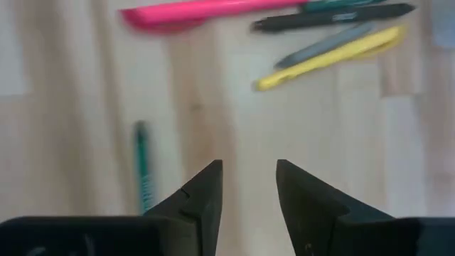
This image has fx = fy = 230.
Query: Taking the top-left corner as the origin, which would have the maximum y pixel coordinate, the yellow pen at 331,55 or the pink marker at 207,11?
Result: the yellow pen
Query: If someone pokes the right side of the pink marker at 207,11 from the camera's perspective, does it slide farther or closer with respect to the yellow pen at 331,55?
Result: farther
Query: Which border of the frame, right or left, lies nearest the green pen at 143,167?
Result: left
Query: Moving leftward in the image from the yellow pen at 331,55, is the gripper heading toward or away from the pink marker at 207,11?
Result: toward
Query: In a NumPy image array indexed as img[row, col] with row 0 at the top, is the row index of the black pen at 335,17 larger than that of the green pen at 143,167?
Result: no
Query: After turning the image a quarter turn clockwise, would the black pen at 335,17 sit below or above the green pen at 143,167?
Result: below
